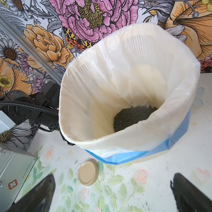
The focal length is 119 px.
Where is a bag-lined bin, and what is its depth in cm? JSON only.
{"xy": [86, 103], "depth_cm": 33.7}
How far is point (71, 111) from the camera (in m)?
0.266
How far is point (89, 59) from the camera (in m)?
0.319
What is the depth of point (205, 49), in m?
0.420
